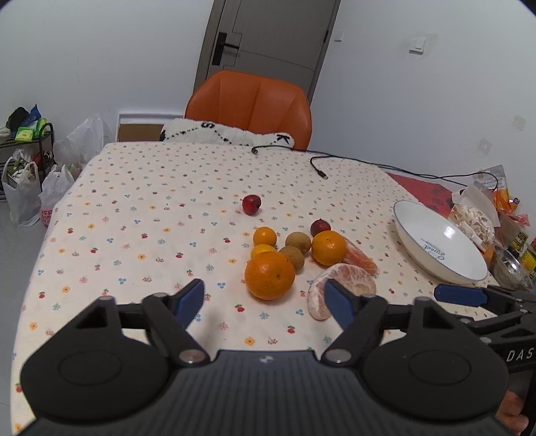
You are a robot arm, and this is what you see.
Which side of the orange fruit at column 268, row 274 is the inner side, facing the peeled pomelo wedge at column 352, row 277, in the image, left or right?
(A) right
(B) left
A
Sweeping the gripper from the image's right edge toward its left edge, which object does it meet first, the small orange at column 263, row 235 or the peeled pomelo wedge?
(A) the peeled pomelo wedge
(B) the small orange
A
